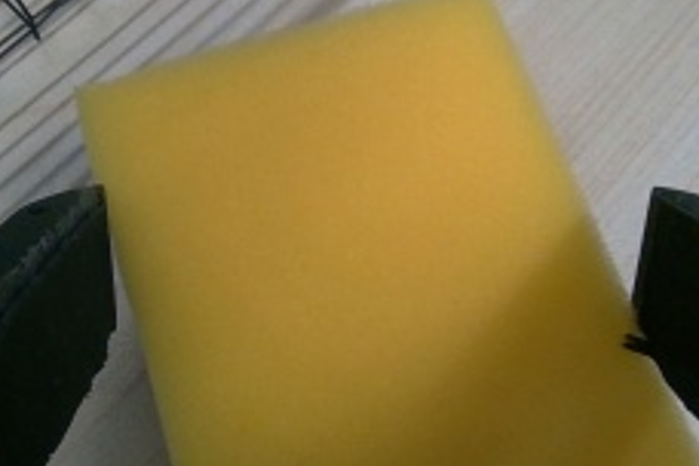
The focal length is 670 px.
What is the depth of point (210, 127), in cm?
9.2
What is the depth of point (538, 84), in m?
0.140
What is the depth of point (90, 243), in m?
0.084
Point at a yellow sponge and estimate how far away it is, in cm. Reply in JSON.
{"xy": [409, 400], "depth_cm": 8.2}
